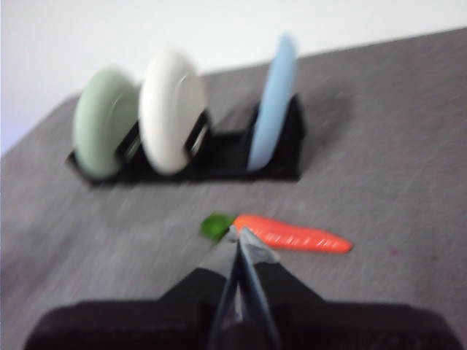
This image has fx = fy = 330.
> Is the carrot on the left or right of the gripper as seen in the photo?
right
> Would a 12 cm advance of the TCP along its approach vector fall short of the carrot? (Y/N)
Y
